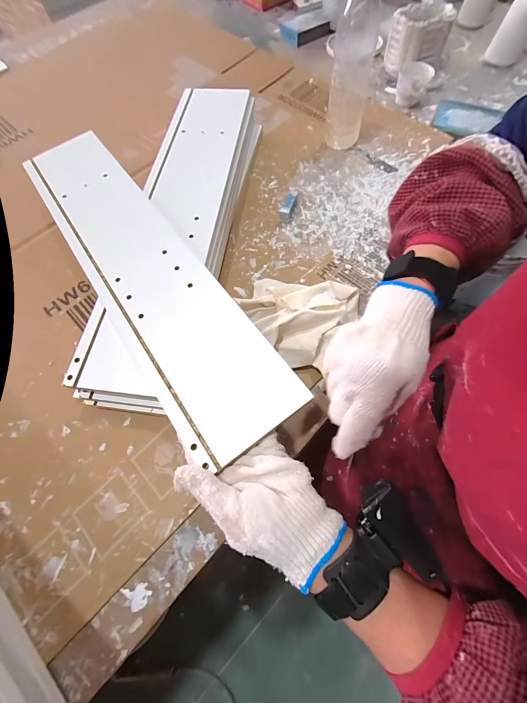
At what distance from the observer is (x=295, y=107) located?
59.2cm

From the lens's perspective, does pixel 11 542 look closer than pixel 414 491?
No

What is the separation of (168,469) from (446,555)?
0.282 metres

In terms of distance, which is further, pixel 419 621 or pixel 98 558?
pixel 98 558

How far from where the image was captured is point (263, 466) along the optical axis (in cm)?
25.2

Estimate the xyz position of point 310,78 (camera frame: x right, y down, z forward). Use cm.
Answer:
(9.9, -57.2, 61.2)

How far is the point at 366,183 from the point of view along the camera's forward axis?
492mm

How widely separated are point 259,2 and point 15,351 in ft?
3.347

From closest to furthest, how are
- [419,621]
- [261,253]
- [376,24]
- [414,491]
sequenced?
[419,621], [414,491], [261,253], [376,24]

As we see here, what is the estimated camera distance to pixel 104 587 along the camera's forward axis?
0.289 metres

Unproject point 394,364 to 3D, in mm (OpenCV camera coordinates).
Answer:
(99, 10, 221)

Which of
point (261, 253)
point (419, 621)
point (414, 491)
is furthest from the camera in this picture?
point (261, 253)

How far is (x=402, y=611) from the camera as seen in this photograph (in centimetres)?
19.8

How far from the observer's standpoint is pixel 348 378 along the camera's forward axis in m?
0.232

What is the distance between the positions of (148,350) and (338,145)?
0.499 metres

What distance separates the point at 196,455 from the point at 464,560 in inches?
9.74

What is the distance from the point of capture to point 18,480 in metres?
0.329

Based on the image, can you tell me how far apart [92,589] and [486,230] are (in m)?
0.486

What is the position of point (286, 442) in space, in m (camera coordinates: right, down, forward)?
(0.026, 0.106, 0.339)

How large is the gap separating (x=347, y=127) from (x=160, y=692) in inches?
57.08

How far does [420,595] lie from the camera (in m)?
0.209

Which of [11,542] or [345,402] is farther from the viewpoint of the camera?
[11,542]

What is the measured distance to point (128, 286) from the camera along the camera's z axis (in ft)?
1.111
